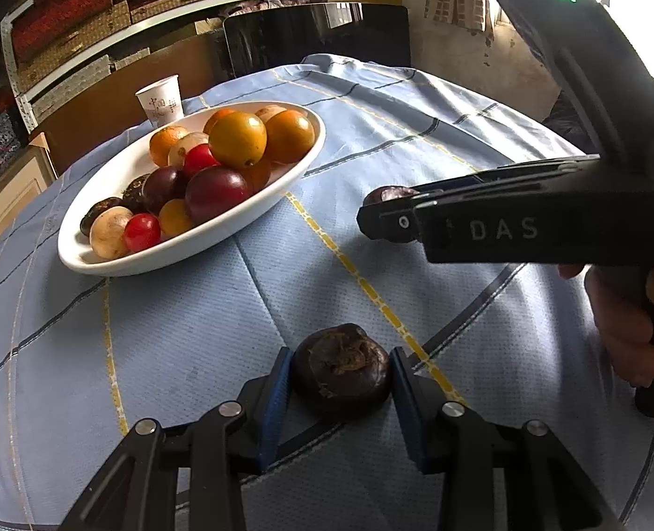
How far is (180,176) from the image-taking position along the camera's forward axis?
0.184m

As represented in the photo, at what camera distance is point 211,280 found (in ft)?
0.543

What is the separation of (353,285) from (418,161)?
0.149m

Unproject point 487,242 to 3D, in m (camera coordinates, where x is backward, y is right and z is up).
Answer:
(-0.070, 0.044, 0.007)

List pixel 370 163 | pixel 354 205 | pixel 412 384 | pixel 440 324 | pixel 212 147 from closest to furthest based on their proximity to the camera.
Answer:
1. pixel 412 384
2. pixel 440 324
3. pixel 212 147
4. pixel 354 205
5. pixel 370 163

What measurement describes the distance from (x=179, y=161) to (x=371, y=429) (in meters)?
0.225

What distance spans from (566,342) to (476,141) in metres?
0.213

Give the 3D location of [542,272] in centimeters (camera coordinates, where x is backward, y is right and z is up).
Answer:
(-14.9, 13.9, -0.2)

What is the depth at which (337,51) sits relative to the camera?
109.4cm

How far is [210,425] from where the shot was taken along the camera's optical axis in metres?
0.067

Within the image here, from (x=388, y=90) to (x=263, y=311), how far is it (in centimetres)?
39.3

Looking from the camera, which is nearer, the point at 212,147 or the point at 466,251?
the point at 466,251

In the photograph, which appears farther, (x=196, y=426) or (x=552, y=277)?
(x=552, y=277)

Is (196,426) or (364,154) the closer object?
(196,426)

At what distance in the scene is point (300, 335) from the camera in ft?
0.455

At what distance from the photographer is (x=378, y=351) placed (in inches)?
4.35

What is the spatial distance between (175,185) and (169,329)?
103mm

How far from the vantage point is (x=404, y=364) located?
0.332 ft

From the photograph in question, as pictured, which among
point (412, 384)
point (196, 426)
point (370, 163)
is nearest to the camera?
point (196, 426)

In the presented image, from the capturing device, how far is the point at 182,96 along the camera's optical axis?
95.8cm

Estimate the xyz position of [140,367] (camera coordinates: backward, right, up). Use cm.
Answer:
(-13.1, -10.7, -5.5)

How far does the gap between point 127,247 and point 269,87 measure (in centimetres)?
42.6

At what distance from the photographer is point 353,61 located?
19.29 inches
